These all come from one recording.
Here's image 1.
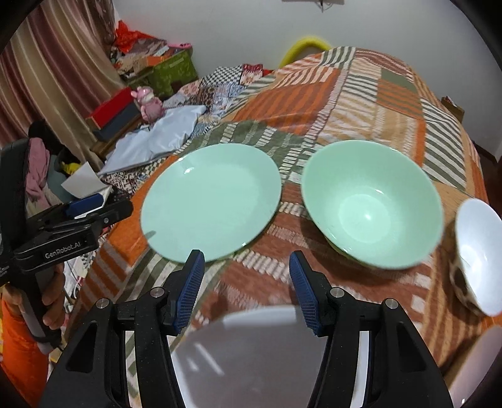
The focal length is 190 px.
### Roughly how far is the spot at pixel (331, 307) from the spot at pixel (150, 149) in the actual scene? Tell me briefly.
Roughly 65.0 cm.

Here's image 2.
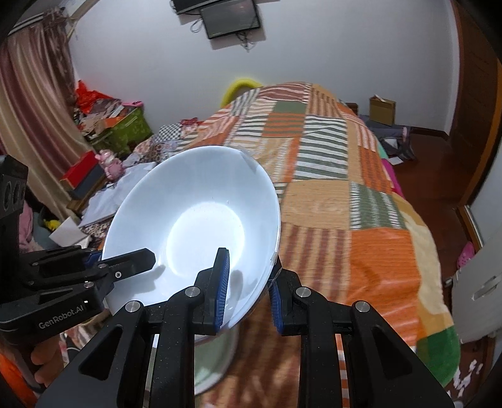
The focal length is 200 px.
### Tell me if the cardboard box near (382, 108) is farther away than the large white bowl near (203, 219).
yes

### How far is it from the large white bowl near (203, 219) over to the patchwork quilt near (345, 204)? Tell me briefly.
Looks like 24.7 cm.

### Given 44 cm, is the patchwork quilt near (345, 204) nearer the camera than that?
yes

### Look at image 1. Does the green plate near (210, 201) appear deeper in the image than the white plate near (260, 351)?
yes

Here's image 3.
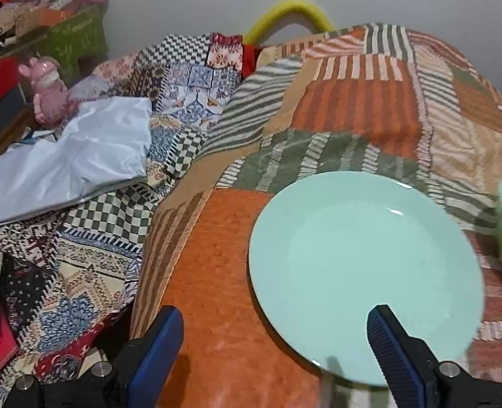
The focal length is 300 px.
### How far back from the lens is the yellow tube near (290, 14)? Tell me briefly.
120.5 cm.

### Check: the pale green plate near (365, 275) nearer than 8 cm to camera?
no

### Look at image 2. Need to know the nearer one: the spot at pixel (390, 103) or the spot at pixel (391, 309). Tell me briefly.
The spot at pixel (391, 309) is closer to the camera.

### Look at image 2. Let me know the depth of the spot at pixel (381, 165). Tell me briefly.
Depth: 41.2 cm.

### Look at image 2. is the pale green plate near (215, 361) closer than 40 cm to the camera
yes

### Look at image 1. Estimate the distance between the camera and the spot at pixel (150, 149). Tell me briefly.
Maybe 56.2 cm.

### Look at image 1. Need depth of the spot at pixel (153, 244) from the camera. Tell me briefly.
It's about 20.2 cm away.

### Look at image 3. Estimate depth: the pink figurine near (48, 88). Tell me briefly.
Around 61.0 cm.

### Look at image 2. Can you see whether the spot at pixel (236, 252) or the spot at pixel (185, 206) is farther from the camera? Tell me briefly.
The spot at pixel (185, 206) is the farther one.

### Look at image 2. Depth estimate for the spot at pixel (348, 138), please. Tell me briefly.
Estimated at 45.4 cm.

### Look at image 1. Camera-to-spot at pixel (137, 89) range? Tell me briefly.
The spot at pixel (137, 89) sits about 74.9 cm away.

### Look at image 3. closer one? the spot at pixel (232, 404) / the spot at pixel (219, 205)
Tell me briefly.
The closer one is the spot at pixel (232, 404).

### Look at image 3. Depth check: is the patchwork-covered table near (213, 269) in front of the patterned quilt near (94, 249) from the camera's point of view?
yes

